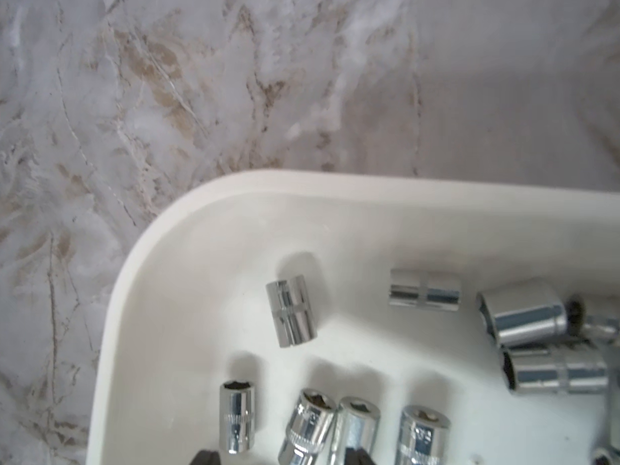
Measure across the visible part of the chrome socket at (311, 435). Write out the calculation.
Real size ≈ 1.7 cm
Edges: (286, 426), (325, 441)
Apparent size = sqrt((325 - 286)^2 + (441 - 426)^2) = 42 px
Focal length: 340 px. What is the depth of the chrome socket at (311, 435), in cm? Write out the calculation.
Depth = focal length * real size / apparent size = 340 * 1.7 / 42 = 13.8 cm
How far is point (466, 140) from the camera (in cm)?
13.5
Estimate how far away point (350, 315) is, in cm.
14.4
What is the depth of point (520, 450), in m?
0.13
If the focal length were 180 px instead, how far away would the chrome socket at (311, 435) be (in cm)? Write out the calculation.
Depth = focal length * real size / apparent size = 180 * 1.7 / 42 = 7.3 cm
